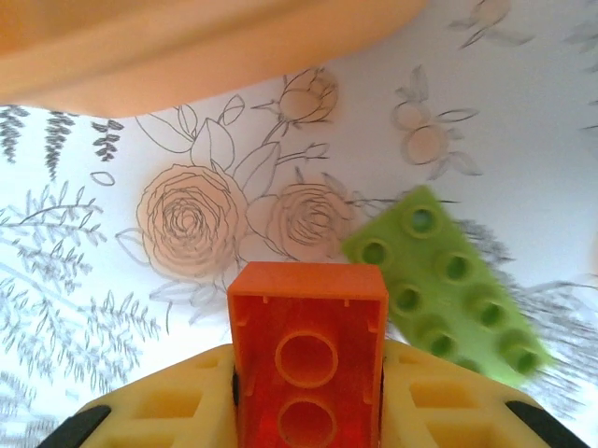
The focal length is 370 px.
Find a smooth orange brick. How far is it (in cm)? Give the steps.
Location: (308, 322)
Endpoints: (234, 355), (381, 355)
Size in the image = 381 - 234 = 147 px
Physical size ~ 3.1 cm
Distance from the camera = focal length * physical size / size in the image = 370 * 3.1 / 147 = 7.8 cm
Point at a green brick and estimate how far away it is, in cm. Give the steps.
Location: (451, 308)
Endpoints: (403, 333), (490, 269)
Size in the image = sqrt((490 - 403)**2 + (333 - 269)**2) = 108 px
Physical size ~ 3.1 cm
Distance from the camera = focal length * physical size / size in the image = 370 * 3.1 / 108 = 10.6 cm
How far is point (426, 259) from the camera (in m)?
0.104
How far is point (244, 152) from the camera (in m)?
0.120
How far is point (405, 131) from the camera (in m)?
0.112
